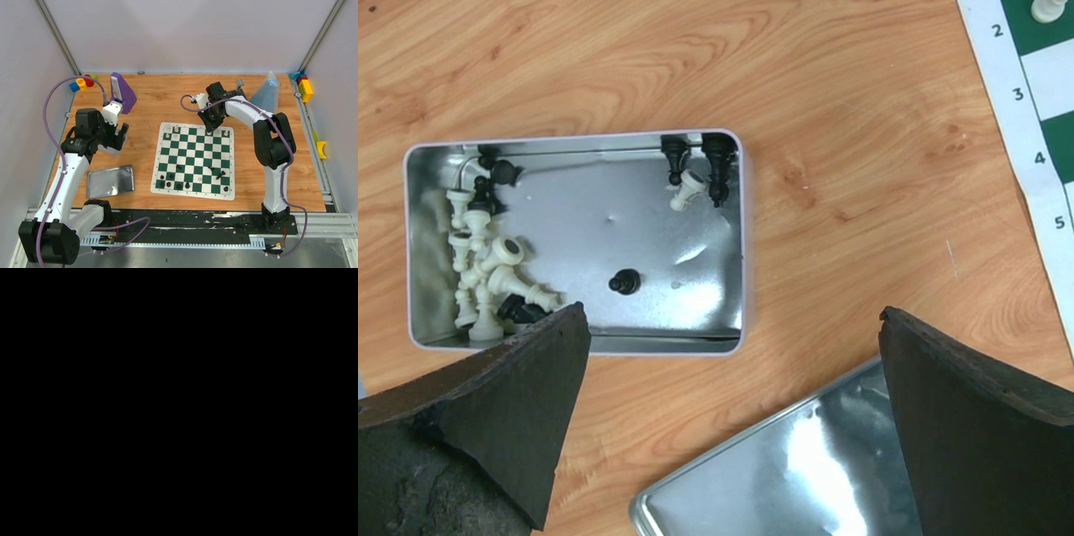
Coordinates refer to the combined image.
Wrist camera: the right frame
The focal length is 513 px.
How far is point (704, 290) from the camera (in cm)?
30.9
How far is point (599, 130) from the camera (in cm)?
31.5
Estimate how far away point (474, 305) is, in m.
0.317
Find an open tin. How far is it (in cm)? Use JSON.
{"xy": [724, 325], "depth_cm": 30.8}
